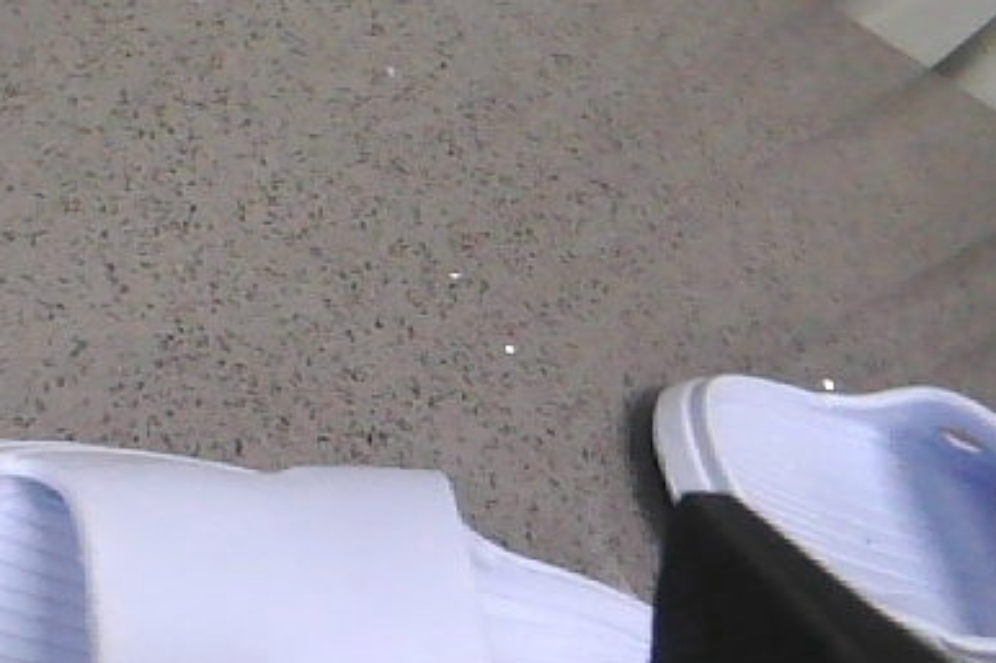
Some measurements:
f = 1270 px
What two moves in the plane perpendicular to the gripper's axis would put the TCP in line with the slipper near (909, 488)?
215 mm right, then 178 mm down.
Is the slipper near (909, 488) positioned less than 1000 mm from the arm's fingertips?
Yes.
